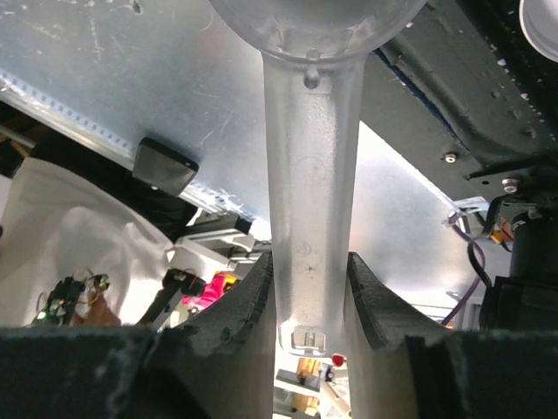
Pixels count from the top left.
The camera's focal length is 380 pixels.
camera range to the point at (488,97): 242 mm
the point at (501,144) distance to camera: 276 mm
camera depth of the point at (486,308): 299 mm
the point at (389,243) camera depth: 540 mm
the point at (222,74) camera range: 326 mm
the point at (289,97) depth estimate: 86 mm
true distance the point at (507,318) to the point at (389,243): 269 mm
camera range to the point at (507,318): 274 mm
